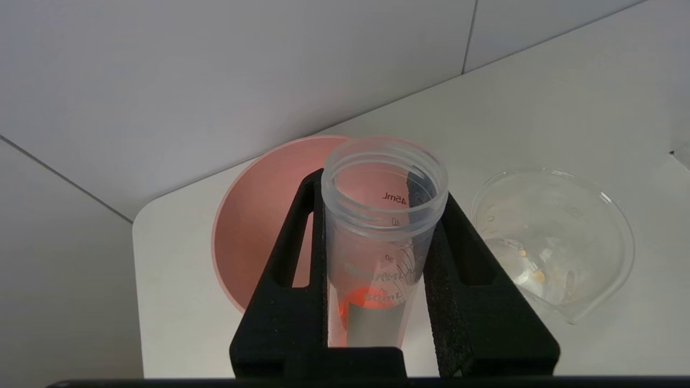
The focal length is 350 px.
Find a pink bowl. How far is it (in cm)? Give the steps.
Pixel: (255, 205)
Edges: (218, 280), (303, 138)
Size in the image = sqrt((303 - 218)**2 + (280 - 138)**2) = 165 px
Real size ~ 12.5 cm
Depth = focal length * real size / size in the image = 350 * 12.5 / 165 = 26.5 cm
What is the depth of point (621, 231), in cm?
28.0
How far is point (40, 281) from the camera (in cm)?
39.4
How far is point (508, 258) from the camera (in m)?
0.283
